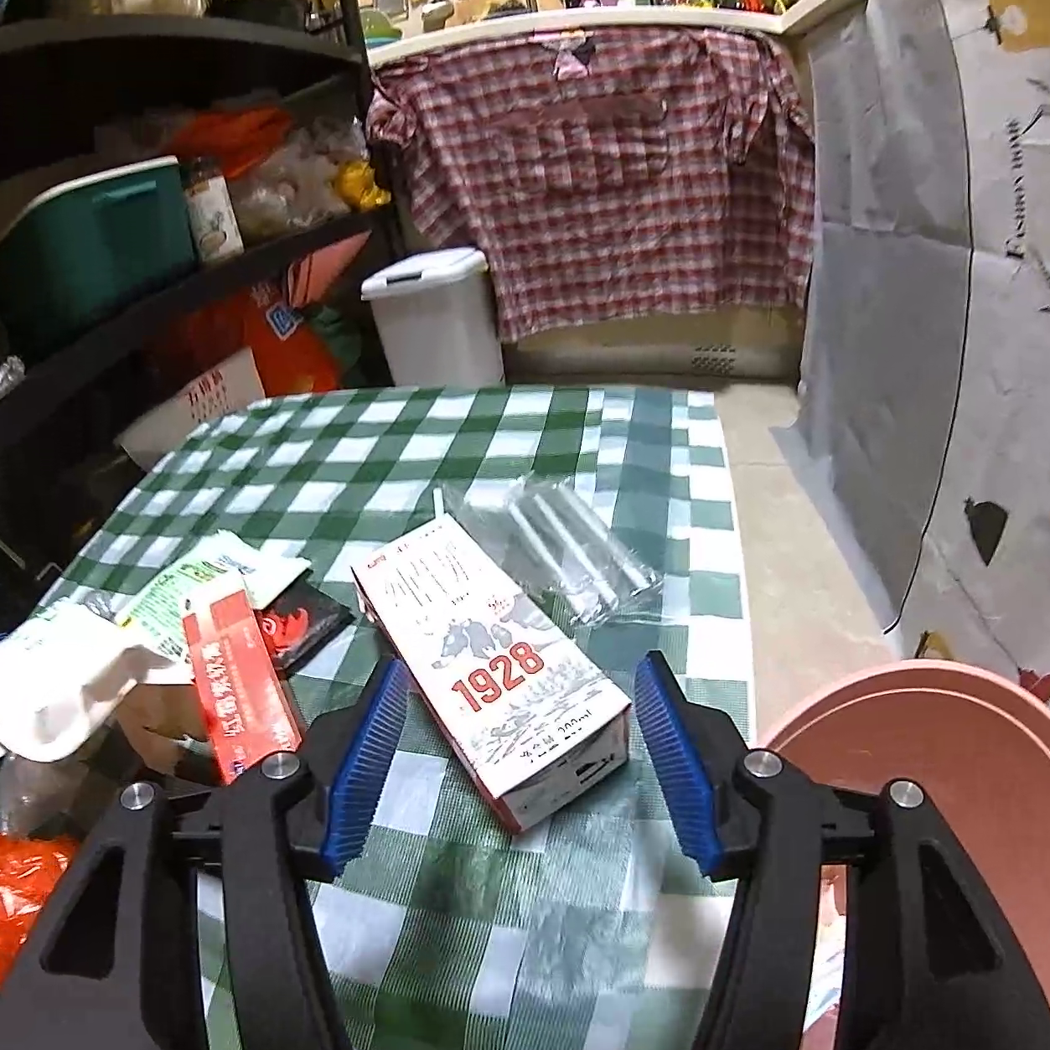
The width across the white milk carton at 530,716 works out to 47 mm.
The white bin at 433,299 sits 772 mm from the camera.
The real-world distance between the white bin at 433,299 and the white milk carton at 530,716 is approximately 786 mm.
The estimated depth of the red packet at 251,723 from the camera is 158 mm.
